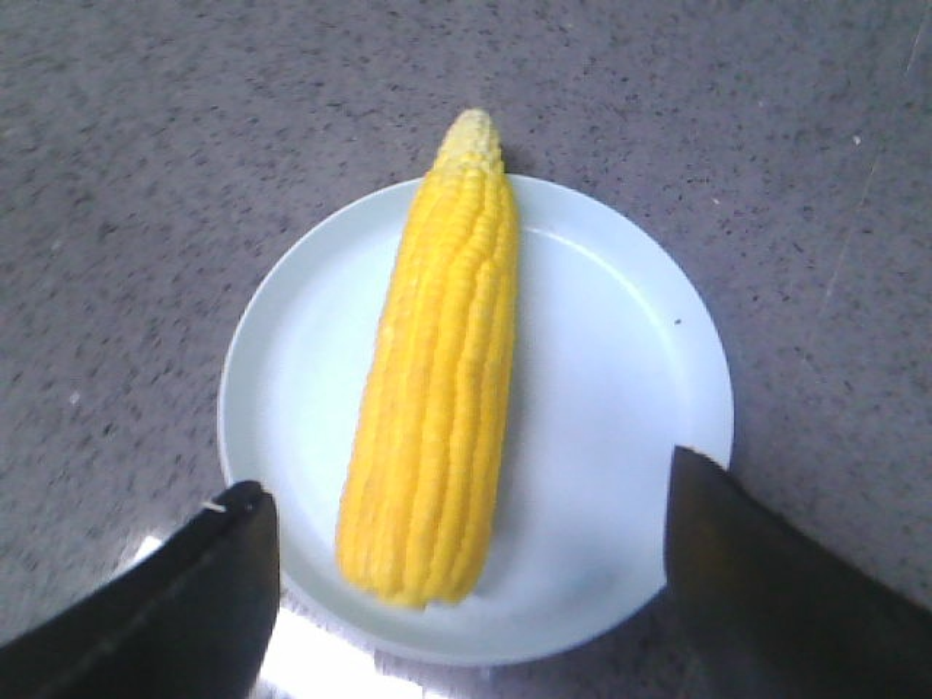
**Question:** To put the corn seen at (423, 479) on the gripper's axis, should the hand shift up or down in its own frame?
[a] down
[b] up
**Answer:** a

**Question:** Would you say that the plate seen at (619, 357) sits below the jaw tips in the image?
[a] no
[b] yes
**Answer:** a

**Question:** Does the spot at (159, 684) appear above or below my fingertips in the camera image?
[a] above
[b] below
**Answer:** b

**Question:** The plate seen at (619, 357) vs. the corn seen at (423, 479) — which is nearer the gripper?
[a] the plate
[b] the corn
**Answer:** b

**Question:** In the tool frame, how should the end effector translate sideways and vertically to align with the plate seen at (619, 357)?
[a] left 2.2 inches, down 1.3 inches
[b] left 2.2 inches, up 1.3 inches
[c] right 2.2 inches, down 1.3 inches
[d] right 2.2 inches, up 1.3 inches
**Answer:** c

